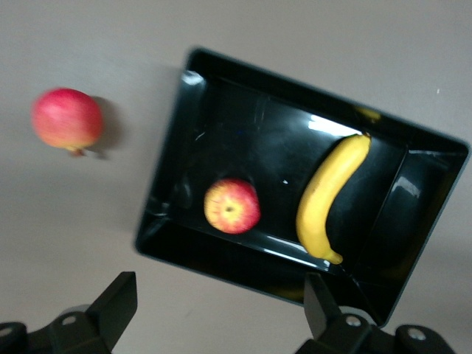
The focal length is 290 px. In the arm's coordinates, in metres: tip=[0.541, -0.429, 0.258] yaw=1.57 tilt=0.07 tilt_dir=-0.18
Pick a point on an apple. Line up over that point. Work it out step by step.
Apple: pixel (231, 209)
Where the gripper would land: (231, 206)
Error right in the picture ≈ 0.000 m
Error up in the picture ≈ -0.004 m
Picture right, in the arm's axes = (cos(yaw), sin(yaw)) = (cos(1.57), sin(1.57)) = (0.001, 1.000)
Picture up, in the arm's axes = (-sin(yaw), cos(yaw)) = (-1.000, 0.001)
Move = error right × picture right + error up × picture up = 0.000 × (0.001, 1.000) + (-0.004) × (-1.000, 0.001) = (0.004, 0.000) m
Goal = tip + move = (0.541, -0.429) + (0.004, 0.000) = (0.545, -0.429) m
Length of the move = √(0.004² + 0.000²) = 0.004 m
Lined up to begin with (within 0.02 m)? 0.004 < 0.02, so yes
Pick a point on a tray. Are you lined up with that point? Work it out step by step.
Tray: pixel (248, 123)
Where the gripper would land: (231, 206)
Error right in the picture ≈ 0.022 m
Error up in the picture ≈ 0.103 m
Picture right, in the arm's axes = (cos(yaw), sin(yaw)) = (cos(1.57), sin(1.57)) = (0.001, 1.000)
Picture up, in the arm's axes = (-sin(yaw), cos(yaw)) = (-1.000, 0.001)
Move = error right × picture right + error up × picture up = 0.022 × (0.001, 1.000) + 0.103 × (-1.000, 0.001) = (-0.103, 0.022) m
Goal = tip + move = (0.541, -0.429) + (-0.103, 0.022) = (0.438, -0.407) m
Length of the move = √((-0.103)² + 0.022²) = 0.105 m
Lined up (within 0.02 m)? 0.105 ≥ 0.02, so no
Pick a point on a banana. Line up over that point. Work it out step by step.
Banana: pixel (348, 155)
Where the gripper would land: (231, 206)
Error right in the picture ≈ 0.150 m
Error up in the picture ≈ 0.059 m
Picture right, in the arm's axes = (cos(yaw), sin(yaw)) = (cos(1.57), sin(1.57)) = (0.001, 1.000)
Picture up, in the arm's axes = (-sin(yaw), cos(yaw)) = (-1.000, 0.001)
Move = error right × picture right + error up × picture up = 0.150 × (0.001, 1.000) + 0.059 × (-1.000, 0.001) = (-0.059, 0.150) m
Goal = tip + move = (0.541, -0.429) + (-0.059, 0.150) = (0.482, -0.279) m
Length of the move = √((-0.059)² + 0.150²) = 0.161 m
Lined up to begin with (within 0.02 m)? 0.161 ≥ 0.02, so no
